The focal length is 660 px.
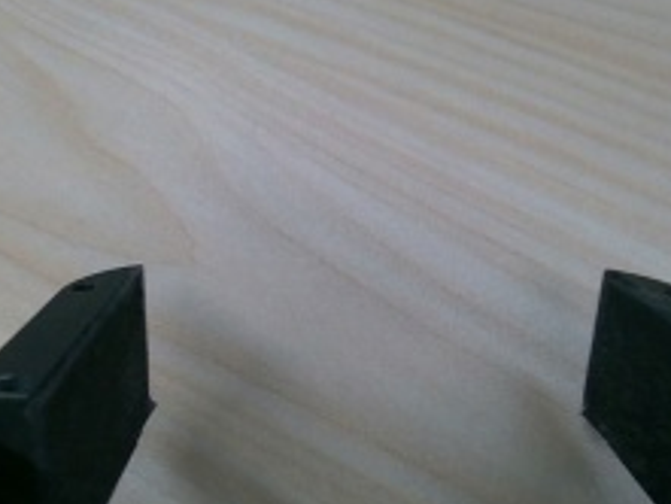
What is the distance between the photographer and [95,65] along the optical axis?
5.81 inches

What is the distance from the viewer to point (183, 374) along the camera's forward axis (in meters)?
0.115

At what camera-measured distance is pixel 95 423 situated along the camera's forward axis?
0.244ft

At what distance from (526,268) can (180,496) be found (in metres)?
0.074

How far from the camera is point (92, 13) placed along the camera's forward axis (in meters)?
0.155

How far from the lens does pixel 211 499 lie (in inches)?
4.16

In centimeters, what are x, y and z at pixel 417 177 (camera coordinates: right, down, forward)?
(1.6, -1.5, 13.4)

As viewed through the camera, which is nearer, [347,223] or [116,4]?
[347,223]

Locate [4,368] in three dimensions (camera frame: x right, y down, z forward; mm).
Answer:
(-33, 12, 65)

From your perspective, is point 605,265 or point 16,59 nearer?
point 605,265

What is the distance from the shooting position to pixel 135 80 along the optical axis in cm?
14.5

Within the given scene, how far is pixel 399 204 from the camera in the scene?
131mm

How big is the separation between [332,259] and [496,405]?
3.9cm

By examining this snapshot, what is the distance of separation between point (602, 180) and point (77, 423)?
109 millimetres

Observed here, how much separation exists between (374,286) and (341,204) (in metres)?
0.019

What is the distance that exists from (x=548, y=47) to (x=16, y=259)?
122 millimetres

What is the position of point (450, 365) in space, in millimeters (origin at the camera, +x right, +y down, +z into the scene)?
(20, 20, 117)

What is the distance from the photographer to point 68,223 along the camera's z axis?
0.422 ft

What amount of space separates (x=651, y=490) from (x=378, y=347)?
4.8cm

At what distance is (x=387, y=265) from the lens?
125 mm
